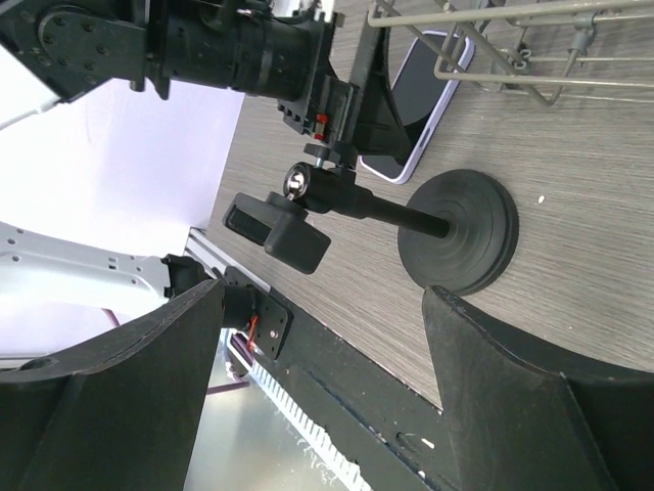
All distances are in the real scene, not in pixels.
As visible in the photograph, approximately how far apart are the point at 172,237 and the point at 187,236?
0.102ft

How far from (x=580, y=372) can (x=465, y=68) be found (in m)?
0.366

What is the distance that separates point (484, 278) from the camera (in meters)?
0.314

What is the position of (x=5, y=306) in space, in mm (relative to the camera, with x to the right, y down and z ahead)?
(-543, 103, 666)

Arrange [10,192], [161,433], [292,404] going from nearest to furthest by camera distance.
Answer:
1. [161,433]
2. [292,404]
3. [10,192]

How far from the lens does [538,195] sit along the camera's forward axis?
0.305 m

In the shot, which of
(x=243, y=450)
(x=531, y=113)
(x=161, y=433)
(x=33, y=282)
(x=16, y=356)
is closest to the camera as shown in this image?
(x=161, y=433)

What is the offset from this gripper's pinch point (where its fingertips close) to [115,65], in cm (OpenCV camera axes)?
(-13.0, -13.0, 9.8)

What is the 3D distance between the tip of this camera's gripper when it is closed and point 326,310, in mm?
323

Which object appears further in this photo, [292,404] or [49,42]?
[292,404]

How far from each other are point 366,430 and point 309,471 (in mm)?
106

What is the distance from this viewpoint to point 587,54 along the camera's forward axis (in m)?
0.264

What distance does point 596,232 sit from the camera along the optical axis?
27.1 centimetres

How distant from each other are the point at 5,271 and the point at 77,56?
0.235 meters

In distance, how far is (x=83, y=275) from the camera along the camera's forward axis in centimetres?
40.5

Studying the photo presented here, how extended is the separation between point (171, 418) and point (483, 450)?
0.078 metres

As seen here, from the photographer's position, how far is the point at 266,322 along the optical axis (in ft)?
1.784

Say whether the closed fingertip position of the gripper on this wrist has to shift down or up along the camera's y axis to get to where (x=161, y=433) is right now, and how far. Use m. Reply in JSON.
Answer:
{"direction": "down", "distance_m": 0.028}

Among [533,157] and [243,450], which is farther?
[243,450]

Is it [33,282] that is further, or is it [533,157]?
[33,282]

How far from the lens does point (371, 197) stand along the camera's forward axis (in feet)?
0.887

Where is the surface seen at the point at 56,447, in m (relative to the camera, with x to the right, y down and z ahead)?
(-0.042, 0.031, 0.061)

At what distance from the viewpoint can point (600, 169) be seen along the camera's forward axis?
27.6 centimetres

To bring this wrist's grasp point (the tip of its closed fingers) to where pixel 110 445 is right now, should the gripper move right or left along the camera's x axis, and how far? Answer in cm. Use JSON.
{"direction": "left", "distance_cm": 3.8}

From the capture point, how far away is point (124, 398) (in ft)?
0.259

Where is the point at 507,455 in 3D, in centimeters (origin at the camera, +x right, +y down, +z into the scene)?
(3.6, 4.3, 8.1)

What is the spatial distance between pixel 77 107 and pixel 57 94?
47.3cm
